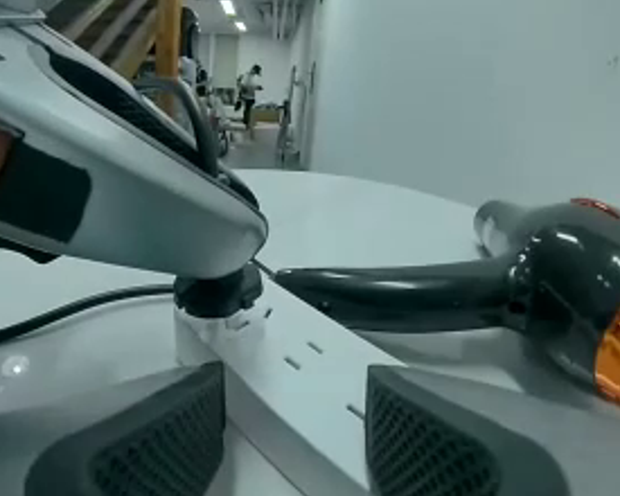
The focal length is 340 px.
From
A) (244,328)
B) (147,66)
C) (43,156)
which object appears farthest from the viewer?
(147,66)

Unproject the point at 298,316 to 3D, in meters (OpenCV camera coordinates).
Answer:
(-0.005, 0.032, 0.158)

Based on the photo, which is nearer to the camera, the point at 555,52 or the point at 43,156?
the point at 43,156

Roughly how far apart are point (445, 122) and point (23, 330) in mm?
830

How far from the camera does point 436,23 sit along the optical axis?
2.476 feet

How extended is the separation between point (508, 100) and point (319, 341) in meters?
0.573

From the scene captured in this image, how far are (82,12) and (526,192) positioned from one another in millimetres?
1816

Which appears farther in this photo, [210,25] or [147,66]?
[210,25]

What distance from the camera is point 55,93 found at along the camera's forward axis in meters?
0.059

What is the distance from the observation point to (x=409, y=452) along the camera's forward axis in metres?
0.092

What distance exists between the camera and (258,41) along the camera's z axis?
3736 millimetres

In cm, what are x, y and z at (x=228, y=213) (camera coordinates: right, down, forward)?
(-2.1, -0.9, 8.8)

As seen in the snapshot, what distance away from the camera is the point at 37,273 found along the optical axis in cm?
21.4

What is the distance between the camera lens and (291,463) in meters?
0.114

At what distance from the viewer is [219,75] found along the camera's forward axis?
3.935m

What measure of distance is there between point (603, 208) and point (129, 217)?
0.693 feet

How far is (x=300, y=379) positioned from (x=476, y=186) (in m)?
0.611

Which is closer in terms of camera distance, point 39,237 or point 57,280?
point 39,237

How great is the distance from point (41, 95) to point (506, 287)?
0.189 metres

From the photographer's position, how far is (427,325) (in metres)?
0.168

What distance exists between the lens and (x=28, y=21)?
2.98 inches

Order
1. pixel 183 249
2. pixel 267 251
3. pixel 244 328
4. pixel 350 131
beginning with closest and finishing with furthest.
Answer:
pixel 183 249 < pixel 244 328 < pixel 267 251 < pixel 350 131

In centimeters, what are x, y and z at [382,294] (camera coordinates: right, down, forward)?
(3.6, 2.3, 16.9)
